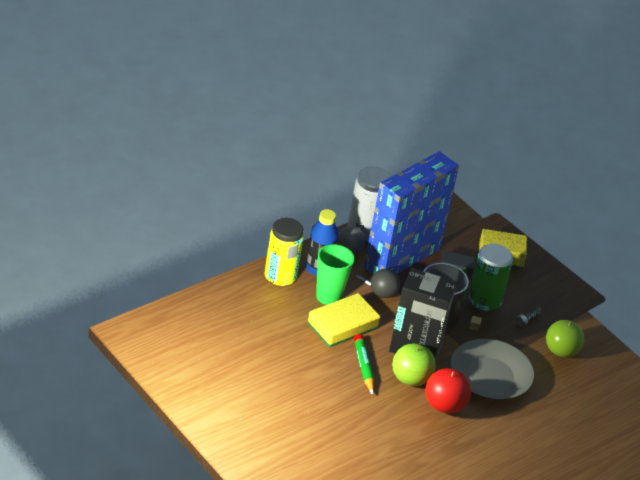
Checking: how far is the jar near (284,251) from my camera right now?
3.68 meters

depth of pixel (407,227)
3.74 meters

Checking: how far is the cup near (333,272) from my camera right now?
3.66 meters

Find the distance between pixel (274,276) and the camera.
3.73 meters

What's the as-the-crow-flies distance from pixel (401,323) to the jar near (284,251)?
0.27 meters

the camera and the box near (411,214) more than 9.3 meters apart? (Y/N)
N

